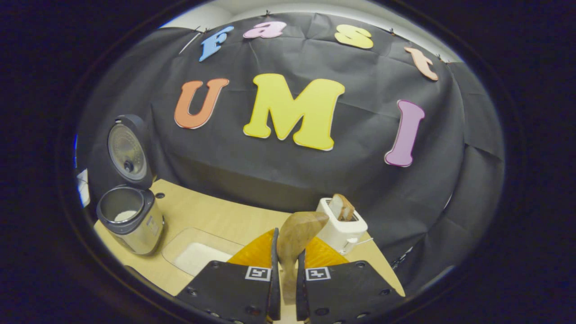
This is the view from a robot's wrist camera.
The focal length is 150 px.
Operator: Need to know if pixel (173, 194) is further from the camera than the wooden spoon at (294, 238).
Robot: yes
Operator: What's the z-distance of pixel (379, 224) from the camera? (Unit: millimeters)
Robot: 579mm
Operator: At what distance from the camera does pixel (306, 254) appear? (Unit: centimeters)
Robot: 8.8cm
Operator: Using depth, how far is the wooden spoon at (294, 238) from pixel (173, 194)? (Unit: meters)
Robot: 0.794m
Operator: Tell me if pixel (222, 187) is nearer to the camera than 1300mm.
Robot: yes
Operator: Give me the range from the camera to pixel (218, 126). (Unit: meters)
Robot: 0.584m
